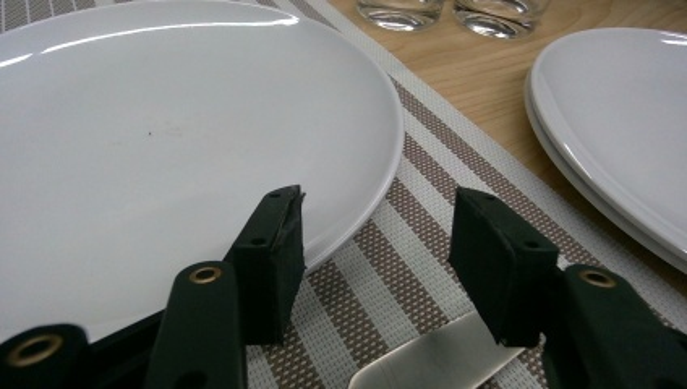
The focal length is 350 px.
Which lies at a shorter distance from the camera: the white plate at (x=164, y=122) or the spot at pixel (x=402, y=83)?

The white plate at (x=164, y=122).

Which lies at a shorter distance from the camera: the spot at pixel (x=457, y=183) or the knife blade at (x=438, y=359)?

The knife blade at (x=438, y=359).

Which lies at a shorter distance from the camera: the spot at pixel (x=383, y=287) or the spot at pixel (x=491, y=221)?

The spot at pixel (x=491, y=221).

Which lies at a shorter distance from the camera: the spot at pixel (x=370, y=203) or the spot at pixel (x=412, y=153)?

The spot at pixel (x=370, y=203).

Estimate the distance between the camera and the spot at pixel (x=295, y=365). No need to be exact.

About 10 centimeters.

